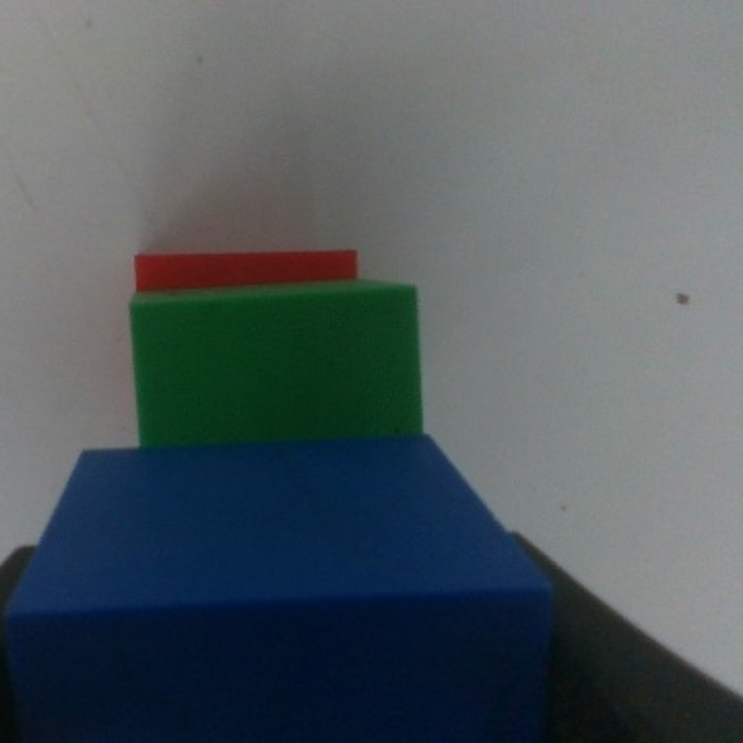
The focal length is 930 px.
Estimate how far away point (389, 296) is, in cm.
16.4
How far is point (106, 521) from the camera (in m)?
0.119
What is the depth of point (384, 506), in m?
0.121
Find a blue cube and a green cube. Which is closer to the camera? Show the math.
Blue cube: pixel (279, 591), depth ≈ 9.6 cm
Green cube: pixel (279, 362), depth ≈ 16.0 cm
Compare the depths: 9.6 < 16.0
Closer: blue cube
